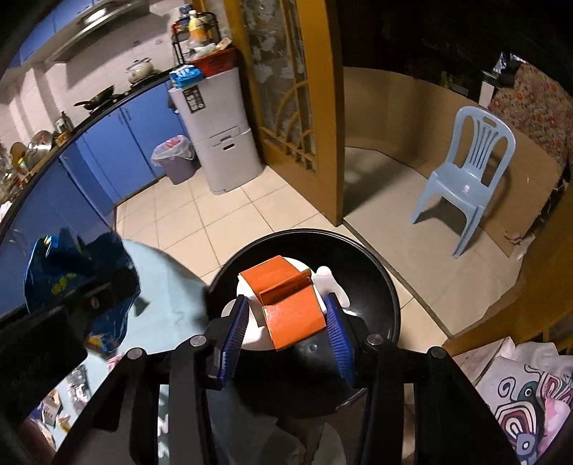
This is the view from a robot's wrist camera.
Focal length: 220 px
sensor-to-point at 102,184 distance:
1270 millimetres
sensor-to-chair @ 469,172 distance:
693 millimetres
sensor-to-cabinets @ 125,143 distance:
1196 millimetres
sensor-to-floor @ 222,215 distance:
1175 millimetres
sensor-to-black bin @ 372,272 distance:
239 millimetres
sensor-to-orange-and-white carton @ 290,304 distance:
117 millimetres
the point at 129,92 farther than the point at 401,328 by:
373 millimetres
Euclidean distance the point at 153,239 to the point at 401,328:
1344 millimetres
